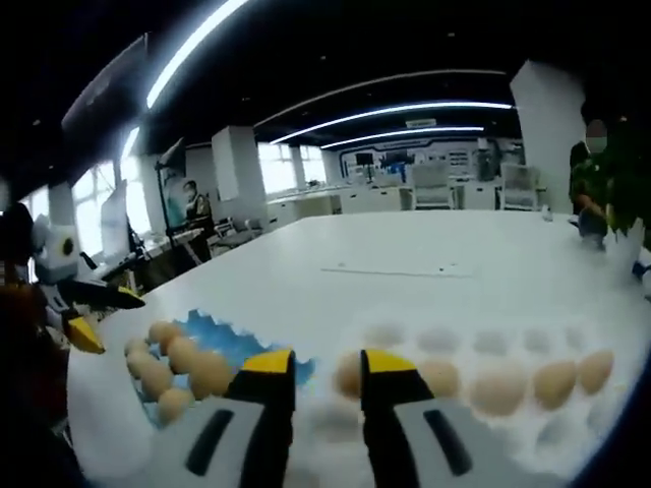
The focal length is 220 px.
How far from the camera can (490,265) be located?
312 millimetres

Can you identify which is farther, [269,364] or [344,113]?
[344,113]

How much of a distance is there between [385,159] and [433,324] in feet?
18.73

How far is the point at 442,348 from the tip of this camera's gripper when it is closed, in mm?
94

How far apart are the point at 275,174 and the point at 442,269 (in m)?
5.88

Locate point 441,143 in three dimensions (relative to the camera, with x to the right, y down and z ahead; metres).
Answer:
(3.582, -3.413, 5.441)

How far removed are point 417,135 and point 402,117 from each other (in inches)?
34.87

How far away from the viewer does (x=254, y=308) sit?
0.33 meters

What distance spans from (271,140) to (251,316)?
238.74 inches

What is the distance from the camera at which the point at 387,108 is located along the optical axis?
3.92 metres

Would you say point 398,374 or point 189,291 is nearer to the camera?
point 398,374

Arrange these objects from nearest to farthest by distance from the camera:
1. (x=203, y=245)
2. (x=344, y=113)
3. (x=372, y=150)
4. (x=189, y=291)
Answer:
(x=189, y=291) < (x=203, y=245) < (x=344, y=113) < (x=372, y=150)

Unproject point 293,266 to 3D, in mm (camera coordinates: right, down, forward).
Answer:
(-80, 35, 486)

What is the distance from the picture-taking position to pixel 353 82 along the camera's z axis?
294.9cm

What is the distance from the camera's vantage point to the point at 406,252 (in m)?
0.45

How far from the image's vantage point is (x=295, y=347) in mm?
229

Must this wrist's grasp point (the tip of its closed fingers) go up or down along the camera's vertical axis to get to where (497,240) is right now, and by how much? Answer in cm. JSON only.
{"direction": "up", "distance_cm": 8.4}

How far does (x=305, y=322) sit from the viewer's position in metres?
0.27

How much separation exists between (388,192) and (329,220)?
1689mm

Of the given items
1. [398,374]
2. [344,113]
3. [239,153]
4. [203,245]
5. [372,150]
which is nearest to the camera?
[398,374]

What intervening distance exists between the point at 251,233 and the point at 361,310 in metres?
2.30

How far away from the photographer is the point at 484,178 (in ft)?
7.47

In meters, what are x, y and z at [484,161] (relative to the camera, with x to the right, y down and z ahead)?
(2.217, -1.288, 2.234)

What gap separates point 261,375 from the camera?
7.5cm

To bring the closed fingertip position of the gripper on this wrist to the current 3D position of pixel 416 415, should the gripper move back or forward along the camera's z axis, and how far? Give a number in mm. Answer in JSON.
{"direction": "back", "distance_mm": 77}

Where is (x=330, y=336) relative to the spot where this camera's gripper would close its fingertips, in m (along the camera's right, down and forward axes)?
(-0.009, 0.045, 0.113)
